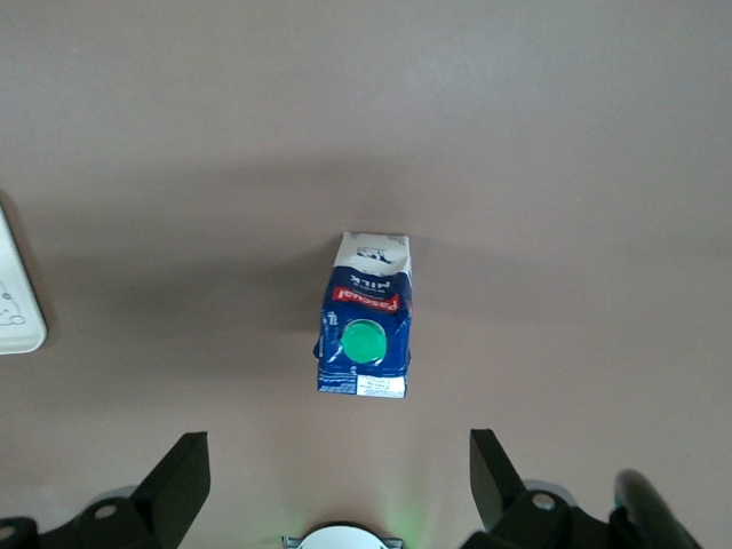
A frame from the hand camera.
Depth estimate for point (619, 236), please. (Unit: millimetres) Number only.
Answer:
508
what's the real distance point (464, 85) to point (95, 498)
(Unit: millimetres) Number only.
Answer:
780
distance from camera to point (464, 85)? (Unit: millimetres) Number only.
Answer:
458
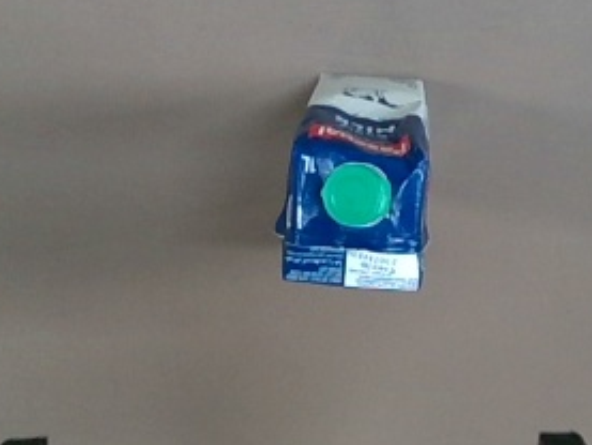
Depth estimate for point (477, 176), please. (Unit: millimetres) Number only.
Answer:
607
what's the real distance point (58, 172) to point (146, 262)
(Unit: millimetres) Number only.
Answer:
95
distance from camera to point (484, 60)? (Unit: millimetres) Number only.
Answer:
581
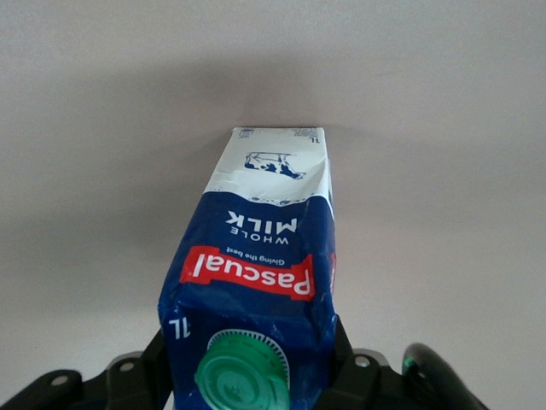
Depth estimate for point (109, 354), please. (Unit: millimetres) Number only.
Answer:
416
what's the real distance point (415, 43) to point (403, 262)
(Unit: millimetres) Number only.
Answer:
205
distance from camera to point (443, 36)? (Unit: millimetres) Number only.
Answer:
241
